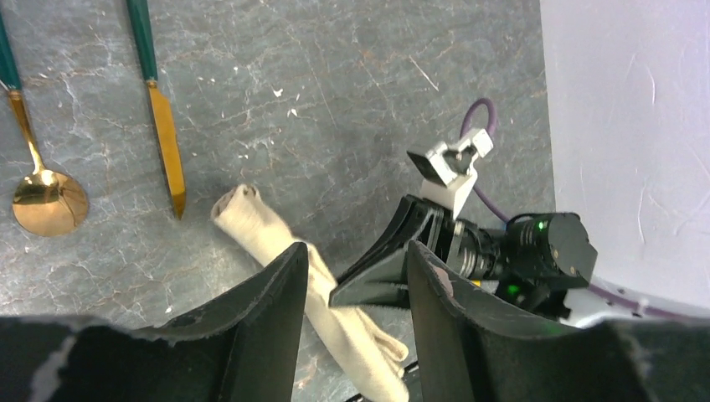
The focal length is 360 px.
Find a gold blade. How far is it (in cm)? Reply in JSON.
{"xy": [158, 100], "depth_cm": 30.1}
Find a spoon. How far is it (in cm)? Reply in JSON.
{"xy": [50, 205], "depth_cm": 25.3}
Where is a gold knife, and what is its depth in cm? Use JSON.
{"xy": [139, 16], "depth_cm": 28.9}
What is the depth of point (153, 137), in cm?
30.1
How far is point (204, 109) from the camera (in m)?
0.327
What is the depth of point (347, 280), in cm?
32.1
